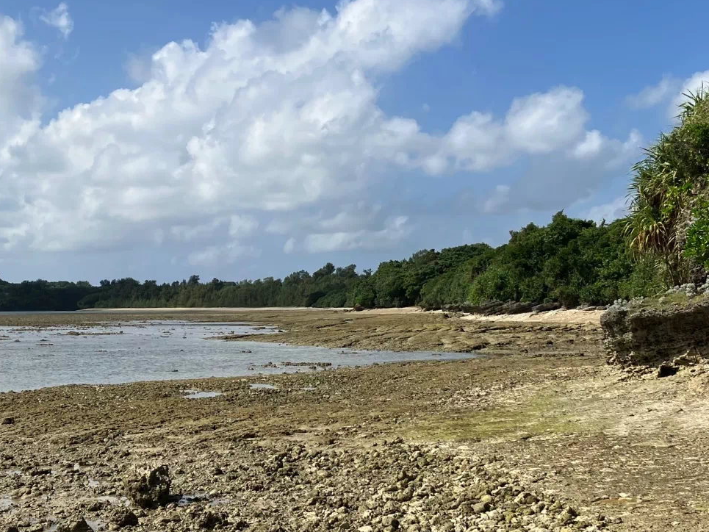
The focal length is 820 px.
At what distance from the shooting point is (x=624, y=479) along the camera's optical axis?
31.8ft

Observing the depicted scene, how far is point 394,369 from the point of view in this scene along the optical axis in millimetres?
28758

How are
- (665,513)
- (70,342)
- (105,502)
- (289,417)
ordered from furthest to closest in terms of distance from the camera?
(70,342) → (289,417) → (105,502) → (665,513)

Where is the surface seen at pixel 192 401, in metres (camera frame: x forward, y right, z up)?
(20.76, -4.14, -3.46)

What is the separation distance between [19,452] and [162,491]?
547 cm

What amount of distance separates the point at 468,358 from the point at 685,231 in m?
14.0

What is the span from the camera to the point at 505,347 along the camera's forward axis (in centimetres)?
3990

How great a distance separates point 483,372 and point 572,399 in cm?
901

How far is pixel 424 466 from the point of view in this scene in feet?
37.3

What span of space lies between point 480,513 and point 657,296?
48.1 ft

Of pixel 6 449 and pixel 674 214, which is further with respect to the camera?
pixel 674 214

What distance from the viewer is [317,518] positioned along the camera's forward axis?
9118mm

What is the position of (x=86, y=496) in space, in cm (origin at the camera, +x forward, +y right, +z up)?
(1071, -356, -306)

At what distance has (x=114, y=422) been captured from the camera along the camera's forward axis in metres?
17.3

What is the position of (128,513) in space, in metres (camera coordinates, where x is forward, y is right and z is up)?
(9.26, -2.59, -2.82)

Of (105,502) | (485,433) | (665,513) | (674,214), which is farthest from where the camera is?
(674,214)

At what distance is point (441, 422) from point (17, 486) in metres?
7.49

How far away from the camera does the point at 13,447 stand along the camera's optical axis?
14.6 meters

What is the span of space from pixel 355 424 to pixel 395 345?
29.5 m

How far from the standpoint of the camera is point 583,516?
830 cm

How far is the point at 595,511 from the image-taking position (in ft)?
27.7

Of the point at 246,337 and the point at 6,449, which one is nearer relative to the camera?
the point at 6,449
